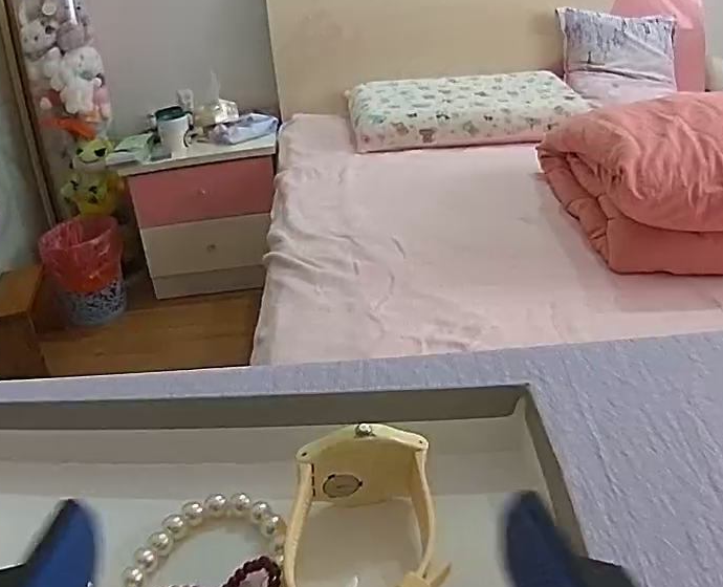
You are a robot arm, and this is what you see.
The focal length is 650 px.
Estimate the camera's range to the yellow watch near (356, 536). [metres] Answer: 0.224
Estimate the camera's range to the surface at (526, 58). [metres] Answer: 1.959
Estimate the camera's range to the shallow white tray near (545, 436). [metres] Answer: 0.219
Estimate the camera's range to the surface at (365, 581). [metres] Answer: 0.206
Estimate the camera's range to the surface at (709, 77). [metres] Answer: 1.981
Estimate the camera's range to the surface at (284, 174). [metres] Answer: 1.599
